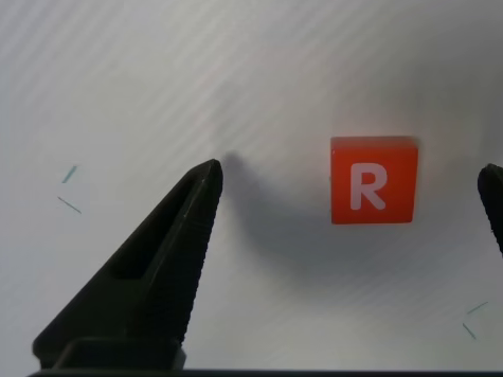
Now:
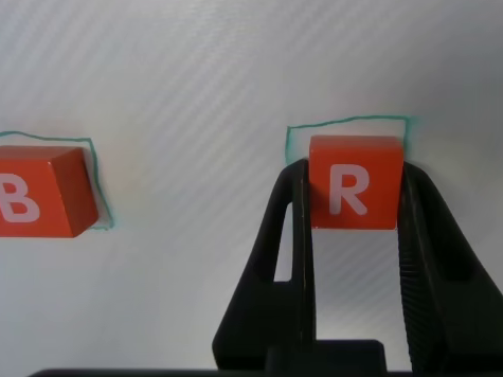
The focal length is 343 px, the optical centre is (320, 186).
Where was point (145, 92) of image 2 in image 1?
out of view
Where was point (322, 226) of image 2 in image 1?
on the gripper
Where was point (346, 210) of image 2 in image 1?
moved
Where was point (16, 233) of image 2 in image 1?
out of view
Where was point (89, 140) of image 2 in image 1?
out of view
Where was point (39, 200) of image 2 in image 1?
out of view
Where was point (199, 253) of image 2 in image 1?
out of view
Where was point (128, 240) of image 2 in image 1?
out of view
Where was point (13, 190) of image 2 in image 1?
out of view
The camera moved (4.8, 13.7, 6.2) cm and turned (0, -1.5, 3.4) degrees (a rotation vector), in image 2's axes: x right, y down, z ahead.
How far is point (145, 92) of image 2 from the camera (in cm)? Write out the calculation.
Same point in image 1: out of view, so can't triangulate
Depth ≈ 11.4 cm
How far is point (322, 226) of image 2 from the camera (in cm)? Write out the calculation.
Same point in image 1: it moves with the camera, so can't triangulate
Depth ≈ 11.5 cm
